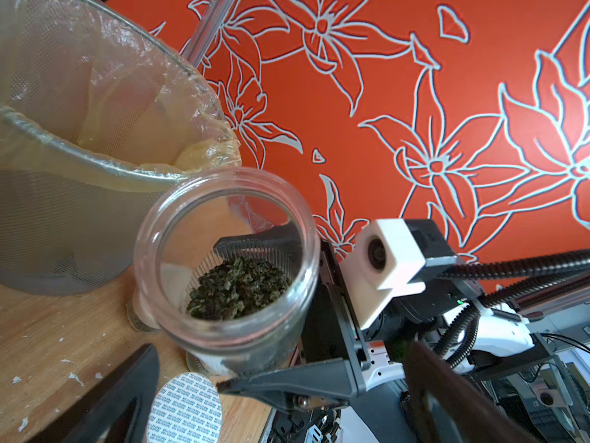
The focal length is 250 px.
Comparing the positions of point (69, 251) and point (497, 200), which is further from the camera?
point (497, 200)

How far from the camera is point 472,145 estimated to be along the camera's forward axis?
565 mm

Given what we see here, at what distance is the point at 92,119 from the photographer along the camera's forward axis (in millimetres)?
356

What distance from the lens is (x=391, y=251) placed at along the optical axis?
6.03 inches

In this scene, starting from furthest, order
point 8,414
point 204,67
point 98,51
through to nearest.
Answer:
point 204,67 > point 98,51 > point 8,414

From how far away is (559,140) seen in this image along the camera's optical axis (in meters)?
0.52

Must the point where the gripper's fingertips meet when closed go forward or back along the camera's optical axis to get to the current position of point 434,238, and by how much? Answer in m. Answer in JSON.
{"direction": "forward", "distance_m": 0.077}

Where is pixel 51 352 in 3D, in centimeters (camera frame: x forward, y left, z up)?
(29.8, 31.0, -15.5)

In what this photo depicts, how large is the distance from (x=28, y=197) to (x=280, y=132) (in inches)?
22.57

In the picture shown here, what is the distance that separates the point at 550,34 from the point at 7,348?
938mm

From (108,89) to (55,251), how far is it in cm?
22.1

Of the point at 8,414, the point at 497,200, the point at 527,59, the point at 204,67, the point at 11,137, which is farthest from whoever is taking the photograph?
the point at 204,67

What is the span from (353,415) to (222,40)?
96.5 cm

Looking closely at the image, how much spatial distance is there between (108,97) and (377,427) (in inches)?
34.27

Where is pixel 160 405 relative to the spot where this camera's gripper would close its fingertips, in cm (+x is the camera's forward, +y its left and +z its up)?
(16.0, 13.6, -13.3)

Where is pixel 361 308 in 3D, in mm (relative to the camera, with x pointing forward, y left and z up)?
(204, -53, -65)

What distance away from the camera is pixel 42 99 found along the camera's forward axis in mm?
306

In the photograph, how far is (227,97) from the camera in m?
0.71

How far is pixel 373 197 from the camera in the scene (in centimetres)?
67.6

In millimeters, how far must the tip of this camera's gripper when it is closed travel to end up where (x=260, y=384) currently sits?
77

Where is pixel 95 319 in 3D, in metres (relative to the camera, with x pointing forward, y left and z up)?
(0.348, 0.293, -0.135)

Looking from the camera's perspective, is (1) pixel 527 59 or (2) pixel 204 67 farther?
(2) pixel 204 67

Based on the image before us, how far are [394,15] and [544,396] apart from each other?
0.91 m

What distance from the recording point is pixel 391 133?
60.7 centimetres

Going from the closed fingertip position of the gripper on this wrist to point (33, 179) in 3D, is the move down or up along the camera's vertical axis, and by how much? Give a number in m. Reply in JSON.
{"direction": "up", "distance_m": 0.079}

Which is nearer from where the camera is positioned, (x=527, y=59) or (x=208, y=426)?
(x=208, y=426)

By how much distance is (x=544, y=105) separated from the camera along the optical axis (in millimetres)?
504
